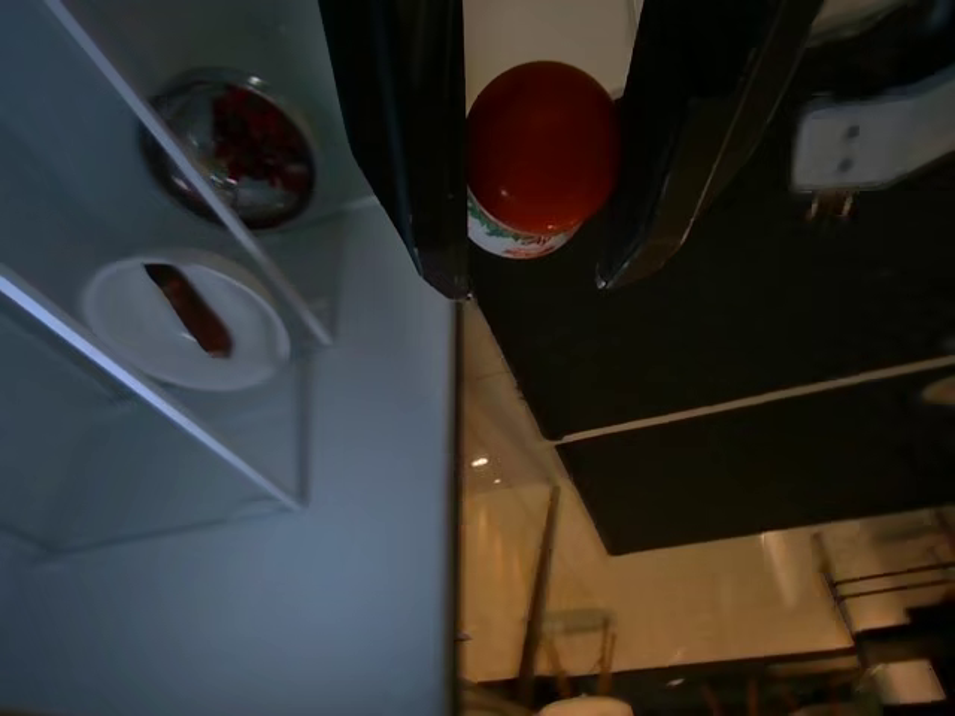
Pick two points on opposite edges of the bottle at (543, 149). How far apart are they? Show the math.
Physical span ≈ 3.0 cm
Edge pixels: (543, 61), (543, 255)
Span in the image = 255 − 61 = 194 px
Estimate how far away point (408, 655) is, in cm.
40.2
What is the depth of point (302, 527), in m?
0.488
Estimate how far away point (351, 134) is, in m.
0.074
